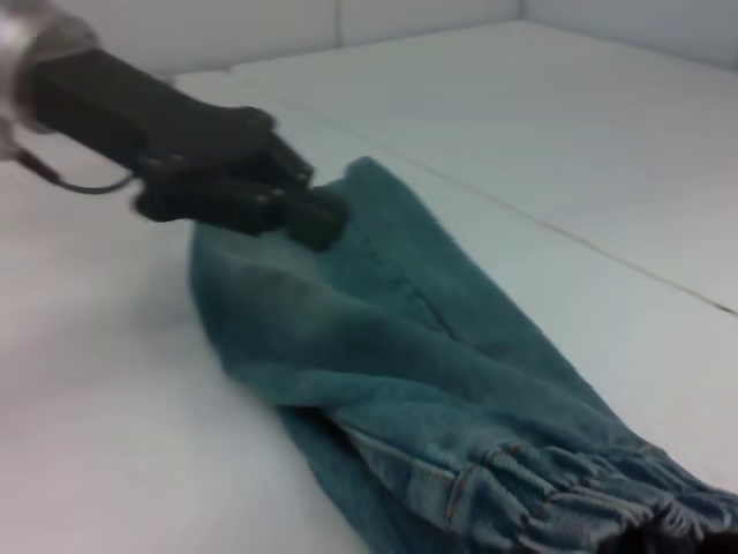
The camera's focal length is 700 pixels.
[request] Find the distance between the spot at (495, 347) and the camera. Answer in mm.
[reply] 394 mm.
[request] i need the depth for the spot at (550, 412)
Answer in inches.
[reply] It's about 13.3 in away.
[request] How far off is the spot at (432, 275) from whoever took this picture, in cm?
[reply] The spot at (432, 275) sits about 44.5 cm away.
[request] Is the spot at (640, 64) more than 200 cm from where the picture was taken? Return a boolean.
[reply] False
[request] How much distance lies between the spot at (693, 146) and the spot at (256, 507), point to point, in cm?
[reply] That's roughly 60.9 cm.
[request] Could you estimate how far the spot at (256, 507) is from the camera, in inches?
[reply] The spot at (256, 507) sits about 12.4 in away.
